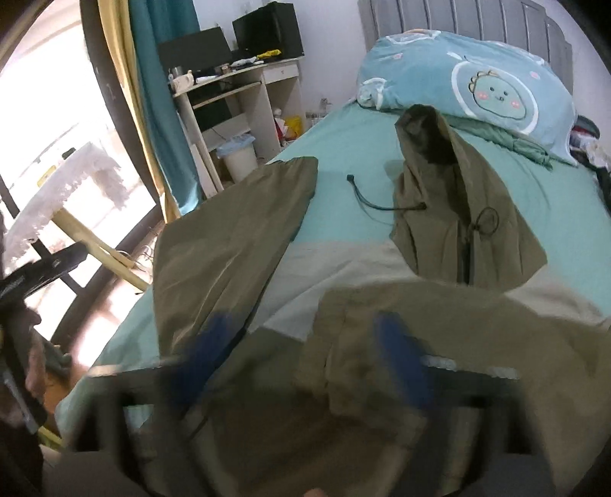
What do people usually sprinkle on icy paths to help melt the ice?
Salt
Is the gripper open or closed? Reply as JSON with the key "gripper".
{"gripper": "open"}
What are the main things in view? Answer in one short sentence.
A hooded jacket lies on a bed with a pillow and grey headboard, with a white desk, a bin, curtains and a bright window beyond.
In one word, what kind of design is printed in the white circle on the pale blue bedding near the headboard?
Cartoon
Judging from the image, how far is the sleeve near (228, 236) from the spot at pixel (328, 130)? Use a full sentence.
A straight line from the sleeve near (228, 236) to the spot at pixel (328, 130) would be 48 centimeters long.
